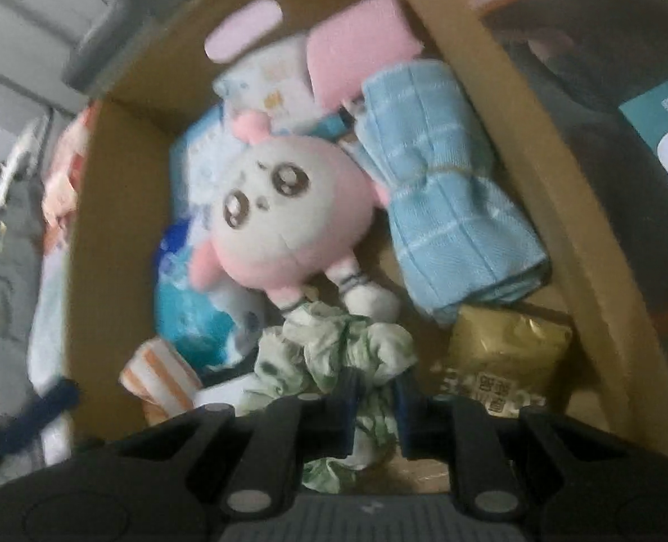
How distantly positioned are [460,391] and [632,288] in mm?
108

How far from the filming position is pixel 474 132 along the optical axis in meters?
0.202

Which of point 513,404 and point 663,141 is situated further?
point 663,141

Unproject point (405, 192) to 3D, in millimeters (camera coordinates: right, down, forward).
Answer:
(35, -39, 204)

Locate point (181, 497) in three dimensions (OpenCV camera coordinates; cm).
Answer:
(-2.5, 3.6, 5.7)

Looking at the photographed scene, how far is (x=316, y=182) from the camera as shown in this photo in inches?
8.47

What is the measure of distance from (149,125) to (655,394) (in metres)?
0.434

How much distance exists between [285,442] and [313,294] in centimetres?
17.9

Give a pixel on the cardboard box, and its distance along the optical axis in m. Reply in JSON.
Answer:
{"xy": [86, 252], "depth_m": 0.273}

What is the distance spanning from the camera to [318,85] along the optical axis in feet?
0.923

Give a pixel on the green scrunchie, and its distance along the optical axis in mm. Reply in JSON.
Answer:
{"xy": [336, 350], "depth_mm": 136}

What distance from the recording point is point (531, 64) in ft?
0.897

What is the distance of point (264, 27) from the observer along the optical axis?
12.60 inches

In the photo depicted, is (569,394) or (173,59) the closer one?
(569,394)

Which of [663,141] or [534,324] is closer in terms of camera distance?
[534,324]

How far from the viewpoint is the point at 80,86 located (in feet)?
5.484

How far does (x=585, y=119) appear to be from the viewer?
24.0 cm

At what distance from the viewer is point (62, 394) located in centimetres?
19.7

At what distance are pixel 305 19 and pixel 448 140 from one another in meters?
0.212

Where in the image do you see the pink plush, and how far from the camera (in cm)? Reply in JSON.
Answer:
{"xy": [277, 218], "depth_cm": 21.4}
